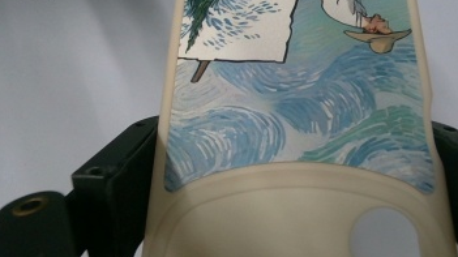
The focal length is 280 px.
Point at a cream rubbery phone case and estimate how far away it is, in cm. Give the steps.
Location: (296, 149)
Opposite edges: (162, 108), (428, 108)
Apparent size = 428 - 162 = 266 px
Real size ≈ 6.7 cm
Depth = focal length × real size / apparent size = 280 × 6.7 / 266 = 7.1 cm
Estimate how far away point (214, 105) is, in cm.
7.2
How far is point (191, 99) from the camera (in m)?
0.073
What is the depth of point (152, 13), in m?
0.205
